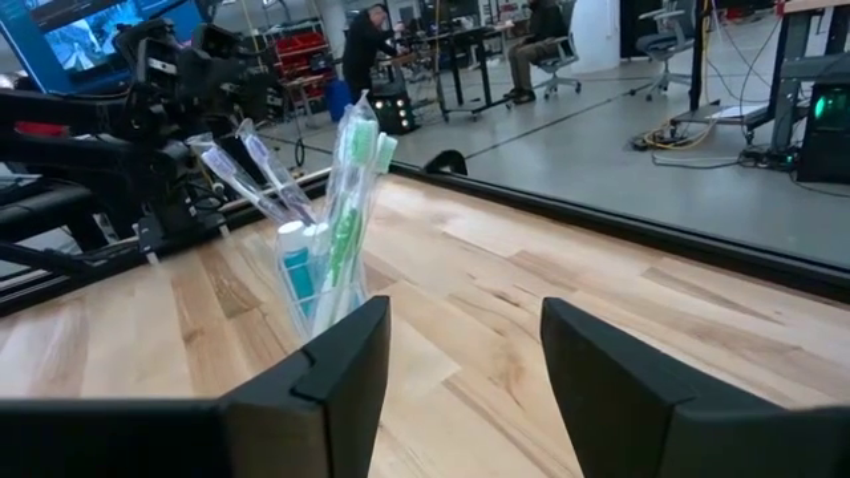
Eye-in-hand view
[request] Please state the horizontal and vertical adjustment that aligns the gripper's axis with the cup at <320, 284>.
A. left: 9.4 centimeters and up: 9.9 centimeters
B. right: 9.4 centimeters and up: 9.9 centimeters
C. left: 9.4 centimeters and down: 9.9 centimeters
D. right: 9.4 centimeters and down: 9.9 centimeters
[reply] C
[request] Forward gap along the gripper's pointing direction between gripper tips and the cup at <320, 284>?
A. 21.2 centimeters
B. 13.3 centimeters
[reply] A
